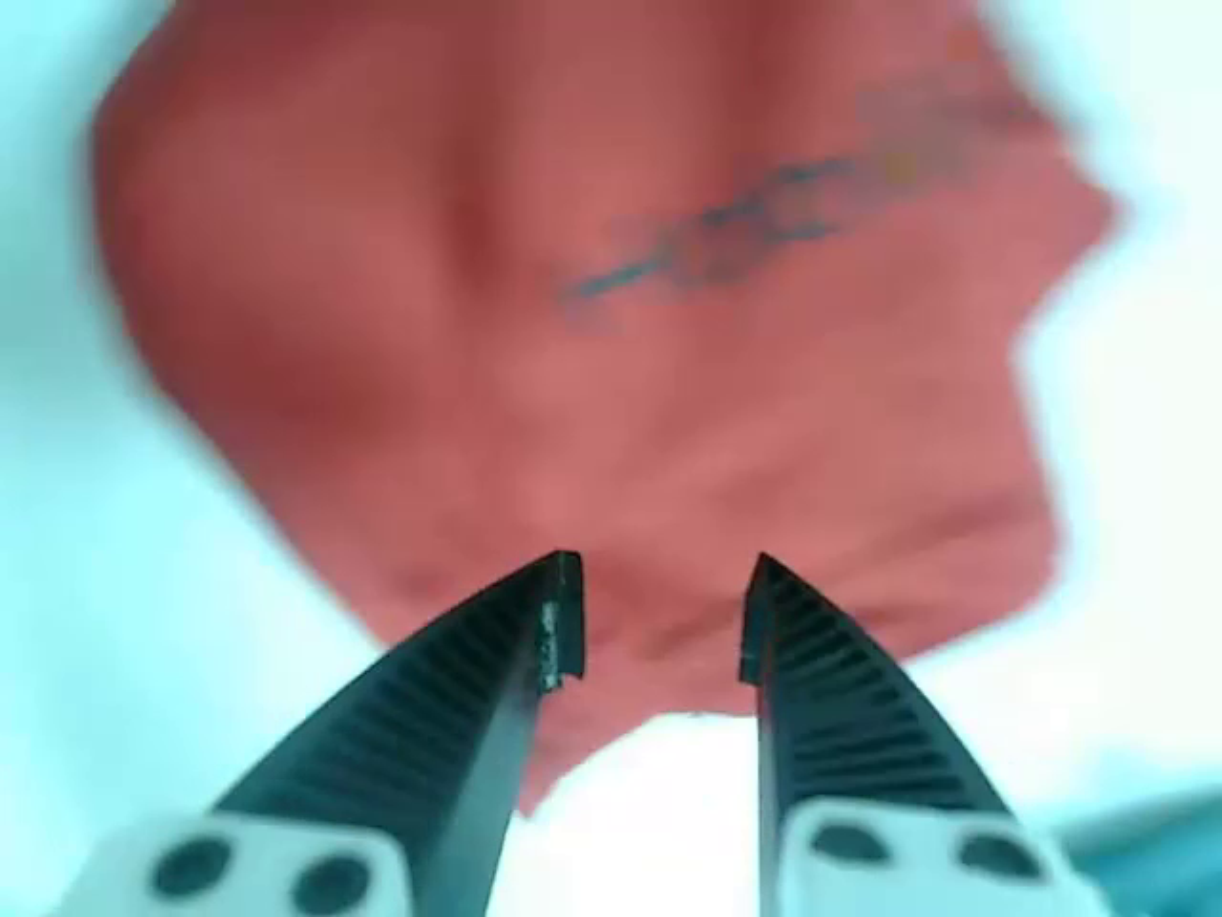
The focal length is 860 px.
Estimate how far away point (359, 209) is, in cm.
16.7
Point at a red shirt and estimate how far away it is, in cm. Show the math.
Position in the image: (573, 327)
Endpoints: (180, 405), (1020, 405)
Size in pixels = 1020 − 180 = 840 px
Physical size ≈ 17.7 cm
Depth = focal length × physical size / size in pixels = 860 × 17.7 / 840 = 18.1 cm
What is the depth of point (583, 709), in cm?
21.2
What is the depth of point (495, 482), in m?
0.189
